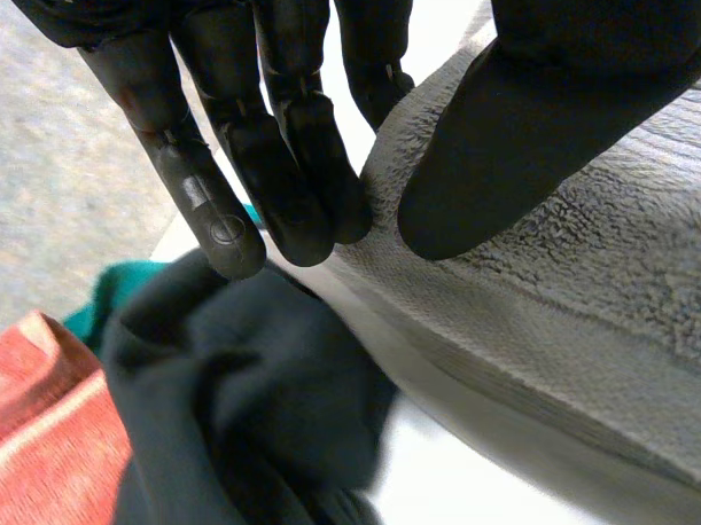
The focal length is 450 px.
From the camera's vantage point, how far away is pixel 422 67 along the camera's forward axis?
331mm

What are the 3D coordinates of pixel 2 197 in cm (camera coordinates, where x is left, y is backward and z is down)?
(42.0, -54.7, -7.8)

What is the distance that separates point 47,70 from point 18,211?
0.572 feet

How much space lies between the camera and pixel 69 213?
1.924 feet

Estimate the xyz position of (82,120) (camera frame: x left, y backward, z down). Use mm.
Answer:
(340, -574, -179)

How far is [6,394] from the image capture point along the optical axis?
283mm

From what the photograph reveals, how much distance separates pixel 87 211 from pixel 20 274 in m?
0.112

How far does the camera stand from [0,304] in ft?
1.857

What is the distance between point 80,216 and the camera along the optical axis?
23.38 inches

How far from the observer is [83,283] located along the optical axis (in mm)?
610

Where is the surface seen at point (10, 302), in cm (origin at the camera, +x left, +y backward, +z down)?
(43.0, -57.1, 5.0)

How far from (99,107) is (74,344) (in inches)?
15.14

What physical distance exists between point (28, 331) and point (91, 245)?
13.45 inches

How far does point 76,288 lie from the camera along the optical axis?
60.7 cm

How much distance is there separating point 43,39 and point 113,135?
12.4 centimetres

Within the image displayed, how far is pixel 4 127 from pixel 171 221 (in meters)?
0.216

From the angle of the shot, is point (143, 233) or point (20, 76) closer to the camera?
point (20, 76)

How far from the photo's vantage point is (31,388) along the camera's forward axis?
272 mm

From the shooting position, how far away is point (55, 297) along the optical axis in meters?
0.596
